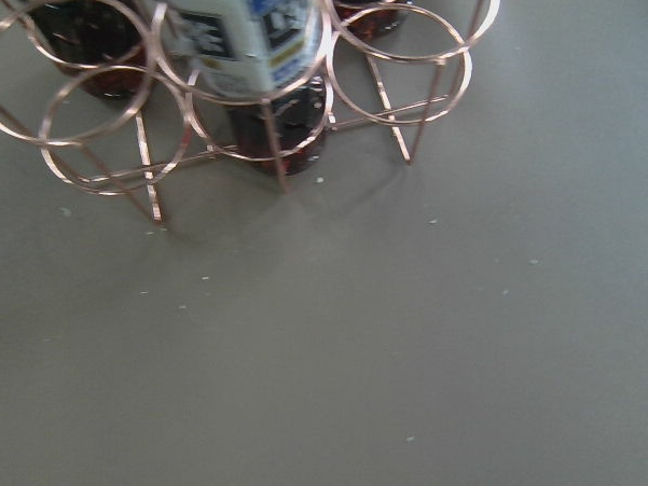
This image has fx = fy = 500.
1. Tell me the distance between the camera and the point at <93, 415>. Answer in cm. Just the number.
31
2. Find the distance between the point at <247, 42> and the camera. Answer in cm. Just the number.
21
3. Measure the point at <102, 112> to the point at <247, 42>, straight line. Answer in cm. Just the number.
21
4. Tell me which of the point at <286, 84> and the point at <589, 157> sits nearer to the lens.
point at <286, 84>
